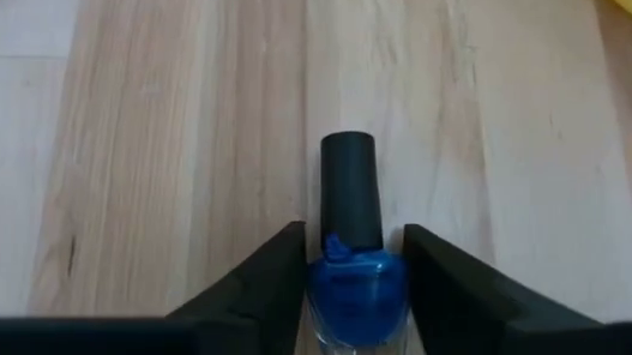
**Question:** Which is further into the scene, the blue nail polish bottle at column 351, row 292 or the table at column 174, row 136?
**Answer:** It would be the table.

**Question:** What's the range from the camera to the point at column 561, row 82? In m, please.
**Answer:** About 0.123 m from the camera.

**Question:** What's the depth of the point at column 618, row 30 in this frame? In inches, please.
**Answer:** Maybe 5.0 in.

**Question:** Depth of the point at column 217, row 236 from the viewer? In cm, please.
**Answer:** I'd estimate 11.1 cm.

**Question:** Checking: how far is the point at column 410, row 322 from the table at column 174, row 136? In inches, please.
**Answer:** Approximately 3.4 in.

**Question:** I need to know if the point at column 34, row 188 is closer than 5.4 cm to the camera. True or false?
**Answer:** False.

